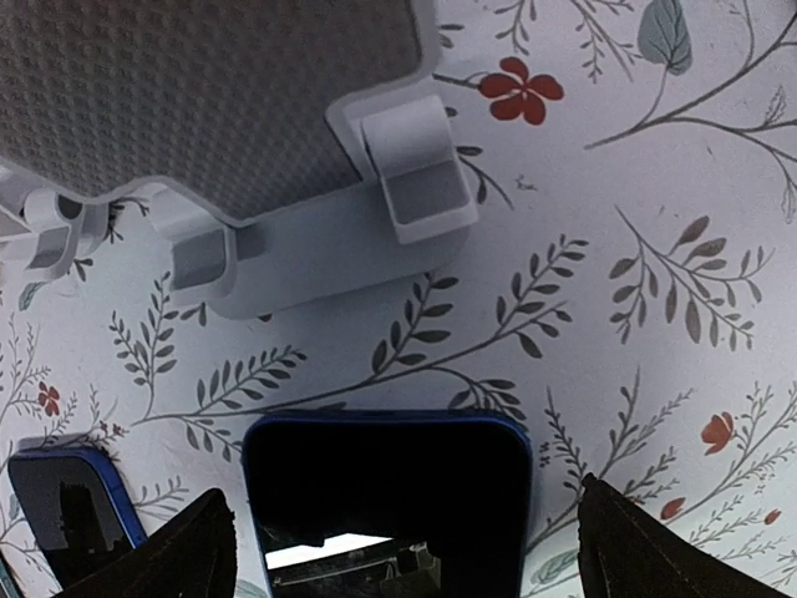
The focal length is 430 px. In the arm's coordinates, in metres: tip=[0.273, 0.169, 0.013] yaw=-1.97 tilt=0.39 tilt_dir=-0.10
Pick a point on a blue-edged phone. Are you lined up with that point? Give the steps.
Blue-edged phone: at (76, 505)
Where the gripper would land: (407, 504)
Gap right in the picture ~ -0.121 m
Gap up in the picture ~ -0.022 m
Picture right, in the arm's axes = (cos(yaw), sin(yaw)) = (cos(-1.97), sin(-1.97)) = (-0.389, -0.921)
Picture up, in the arm's axes = (-sin(yaw), cos(yaw)) = (0.921, -0.389)
Move = gap right * picture right + gap up * picture up = -0.121 * (-0.389, -0.921) + (-0.022) * (0.921, -0.389) = (0.027, 0.120) m
New position = tip + move = (0.273, 0.169) + (0.027, 0.120) = (0.300, 0.289) m
Distance to move = sqrt(0.027**2 + 0.120**2) = 0.123 m
Lined up (within 0.02 m)? 0.123 >= 0.02, so no
